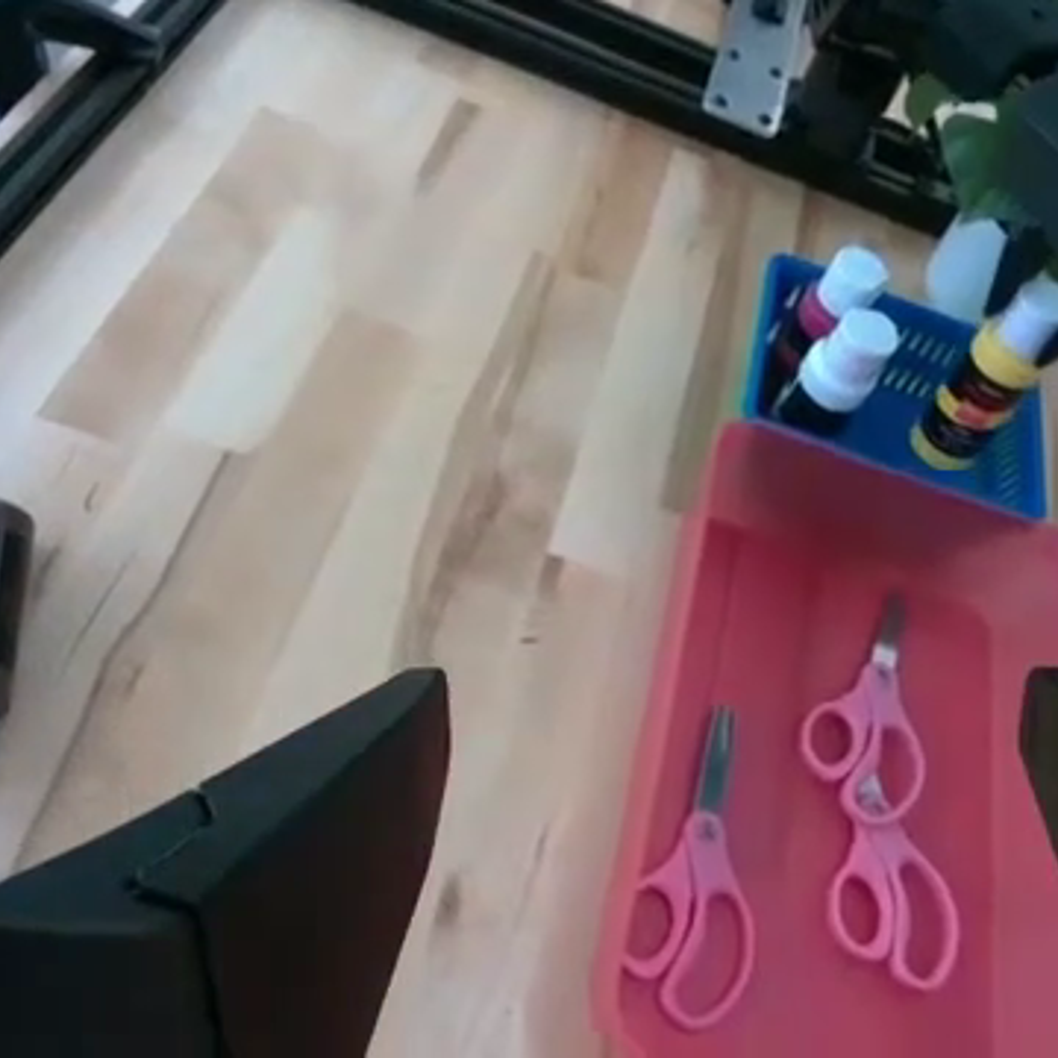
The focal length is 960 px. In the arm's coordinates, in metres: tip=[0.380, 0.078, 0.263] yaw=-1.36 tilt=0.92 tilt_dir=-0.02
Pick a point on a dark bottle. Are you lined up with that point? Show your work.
Dark bottle: at (853, 283)
Going straight down, the gripper lands at: (467, 975)
Error right in the picture ≈ 0.131 m
Error up in the picture ≈ 0.272 m
Picture right, in the arm's axes = (cos(yaw), sin(yaw)) = (cos(-1.36), sin(-1.36)) = (0.209, -0.978)
Picture up, in the arm's axes = (-sin(yaw), cos(yaw)) = (0.978, 0.209)
Move = error right * picture right + error up * picture up = 0.131 * (0.209, -0.978) + 0.272 * (0.978, 0.209) = (0.293, -0.071) m
Target = tip + move = (0.380, 0.078) + (0.293, -0.071) = (0.673, 0.007) m
Length of the move = sqrt(0.293^2 + (-0.071)^2) = 0.301 m
Lined up (within 0.02 m)? 0.301 >= 0.02, so no
